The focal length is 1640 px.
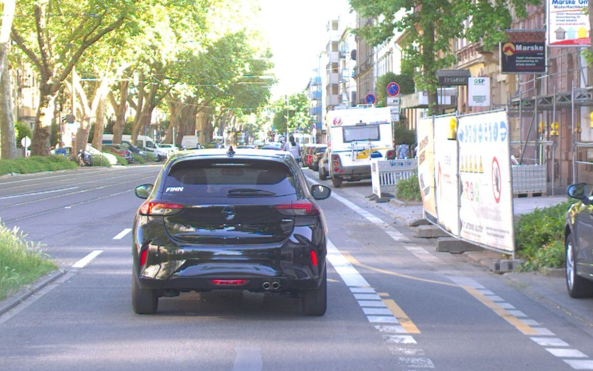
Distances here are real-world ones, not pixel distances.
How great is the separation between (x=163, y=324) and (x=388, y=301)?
3.04 metres

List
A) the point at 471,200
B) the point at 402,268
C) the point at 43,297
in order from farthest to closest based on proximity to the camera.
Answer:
the point at 471,200
the point at 402,268
the point at 43,297

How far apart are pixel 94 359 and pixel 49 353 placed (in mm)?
373

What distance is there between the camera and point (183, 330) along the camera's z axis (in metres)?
13.3

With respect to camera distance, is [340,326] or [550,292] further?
[550,292]

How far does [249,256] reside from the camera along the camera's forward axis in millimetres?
13382

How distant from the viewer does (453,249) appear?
23.6 meters

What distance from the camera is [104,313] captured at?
14380 mm

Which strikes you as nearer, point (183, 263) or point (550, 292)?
point (183, 263)

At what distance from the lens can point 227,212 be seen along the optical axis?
44.0ft

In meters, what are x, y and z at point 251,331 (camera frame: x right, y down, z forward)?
(-0.37, 1.18, 13.37)

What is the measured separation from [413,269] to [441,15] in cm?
1987

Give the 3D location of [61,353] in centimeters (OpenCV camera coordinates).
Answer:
(-169, 120, 1180)

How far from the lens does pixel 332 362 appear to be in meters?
11.5

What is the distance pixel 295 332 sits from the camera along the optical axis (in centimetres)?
1331

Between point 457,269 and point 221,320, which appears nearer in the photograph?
point 221,320

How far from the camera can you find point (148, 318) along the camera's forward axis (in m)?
13.8

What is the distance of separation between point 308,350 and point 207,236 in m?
1.78

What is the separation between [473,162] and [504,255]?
1507mm

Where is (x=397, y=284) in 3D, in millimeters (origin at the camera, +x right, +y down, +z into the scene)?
(1113, 1078, 17995)

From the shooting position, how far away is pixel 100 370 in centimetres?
1100

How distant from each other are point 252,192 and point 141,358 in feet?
8.05

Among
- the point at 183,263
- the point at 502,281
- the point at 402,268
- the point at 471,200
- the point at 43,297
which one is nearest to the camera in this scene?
the point at 183,263
